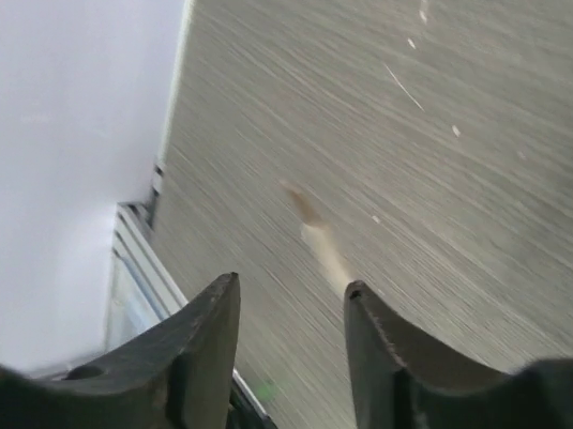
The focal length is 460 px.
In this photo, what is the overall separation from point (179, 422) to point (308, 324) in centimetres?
27.0

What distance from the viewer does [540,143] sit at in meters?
0.20

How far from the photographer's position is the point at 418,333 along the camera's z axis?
95 mm

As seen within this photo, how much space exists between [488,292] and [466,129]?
83mm

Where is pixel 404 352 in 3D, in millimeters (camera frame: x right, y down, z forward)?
(22, 25, 83)

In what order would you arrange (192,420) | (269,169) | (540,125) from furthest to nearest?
(269,169)
(540,125)
(192,420)

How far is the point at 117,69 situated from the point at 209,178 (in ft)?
0.56

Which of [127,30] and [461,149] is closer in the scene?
[461,149]

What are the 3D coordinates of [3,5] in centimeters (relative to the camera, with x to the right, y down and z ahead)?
(-24.4, -18.1, 41.0)

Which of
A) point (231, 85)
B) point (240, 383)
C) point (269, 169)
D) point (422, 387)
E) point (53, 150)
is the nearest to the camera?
point (422, 387)

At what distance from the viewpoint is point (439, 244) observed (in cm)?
25.1

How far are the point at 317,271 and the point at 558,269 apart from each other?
0.533ft

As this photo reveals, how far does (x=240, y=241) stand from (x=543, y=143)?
25.7 cm

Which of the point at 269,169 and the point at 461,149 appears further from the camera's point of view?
the point at 269,169

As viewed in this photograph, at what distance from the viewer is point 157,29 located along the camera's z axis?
1.594ft

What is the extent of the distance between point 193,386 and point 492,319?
0.19 metres

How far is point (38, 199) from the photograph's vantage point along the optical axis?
0.54 metres

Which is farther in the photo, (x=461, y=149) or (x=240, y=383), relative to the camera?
(x=240, y=383)

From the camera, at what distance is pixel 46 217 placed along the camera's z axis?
55.8cm

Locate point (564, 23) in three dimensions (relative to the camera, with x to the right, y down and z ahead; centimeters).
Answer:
(11.8, -8.1, 19.3)

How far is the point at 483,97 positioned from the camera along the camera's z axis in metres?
0.22

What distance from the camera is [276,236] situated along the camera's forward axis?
362 millimetres

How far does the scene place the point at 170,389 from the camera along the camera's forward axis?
76mm
